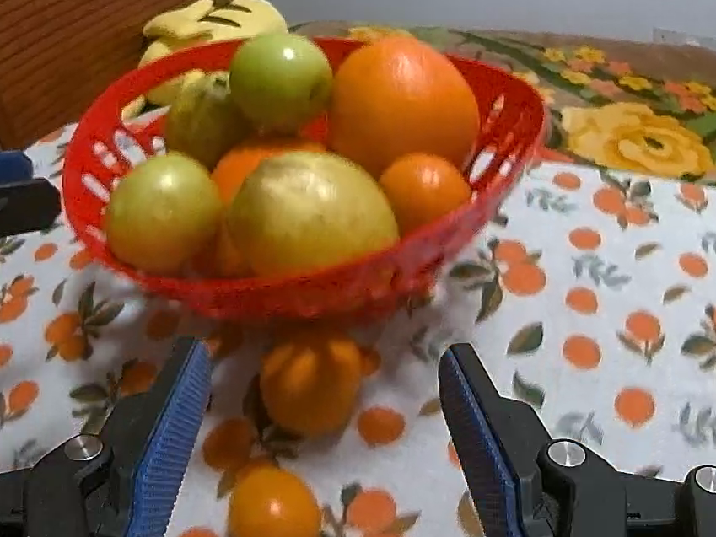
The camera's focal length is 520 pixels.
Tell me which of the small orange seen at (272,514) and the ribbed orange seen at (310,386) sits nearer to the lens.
the small orange
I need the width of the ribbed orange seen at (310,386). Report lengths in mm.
about 42 millimetres
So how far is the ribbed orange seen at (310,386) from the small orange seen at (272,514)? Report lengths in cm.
about 5.2 centimetres
